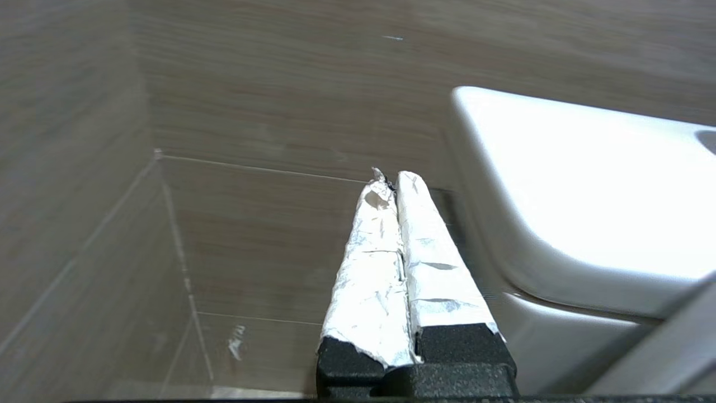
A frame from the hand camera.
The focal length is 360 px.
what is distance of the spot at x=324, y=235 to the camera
Approximately 475 mm.
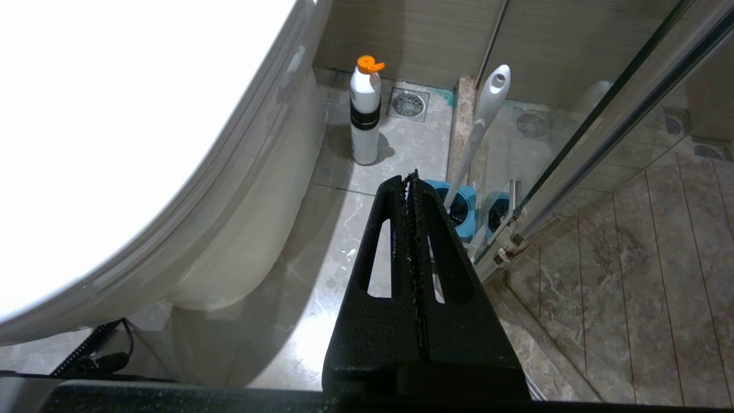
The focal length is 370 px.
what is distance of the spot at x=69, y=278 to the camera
Approximately 284 mm.
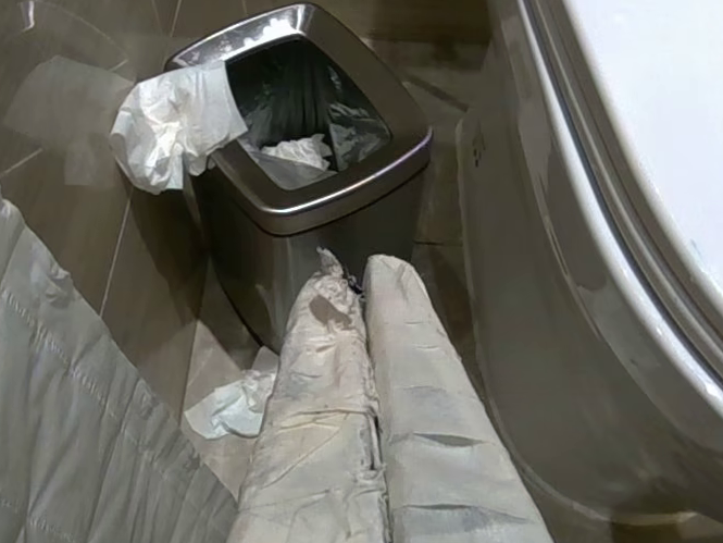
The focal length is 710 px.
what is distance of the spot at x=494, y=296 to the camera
Approximately 769 mm.
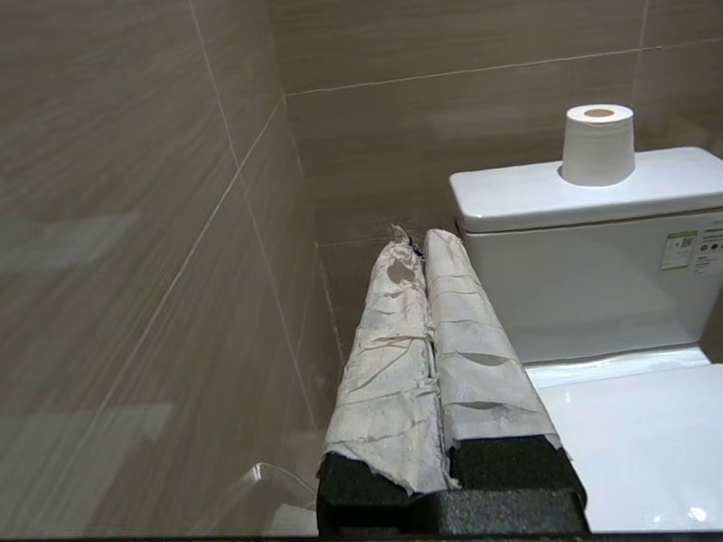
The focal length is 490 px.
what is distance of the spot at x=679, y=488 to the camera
Approximately 604 mm.
